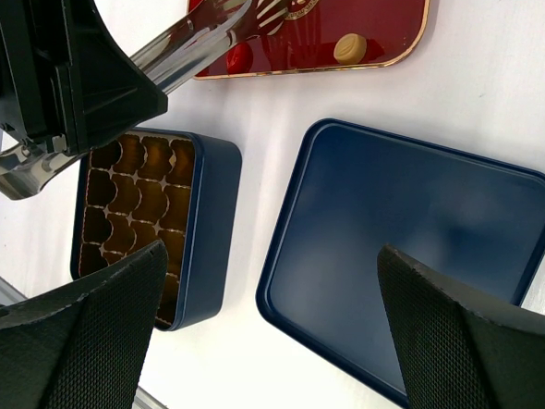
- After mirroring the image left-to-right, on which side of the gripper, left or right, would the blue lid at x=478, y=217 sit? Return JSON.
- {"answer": "left"}
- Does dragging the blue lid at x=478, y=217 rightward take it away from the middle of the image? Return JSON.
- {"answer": "yes"}
